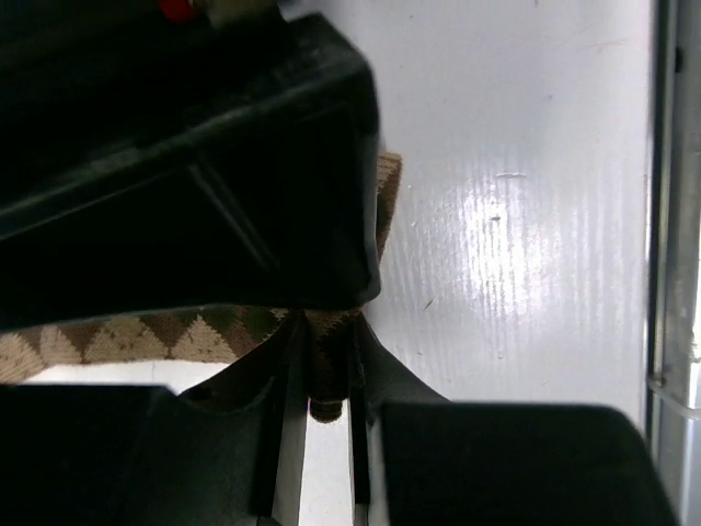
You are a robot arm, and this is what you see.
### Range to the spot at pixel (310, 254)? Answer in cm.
8.4 cm.

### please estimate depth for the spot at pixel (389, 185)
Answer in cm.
Roughly 12.3 cm from the viewpoint.

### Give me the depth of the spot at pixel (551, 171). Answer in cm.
About 14.2 cm.

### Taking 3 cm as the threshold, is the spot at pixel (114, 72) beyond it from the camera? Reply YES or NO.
YES

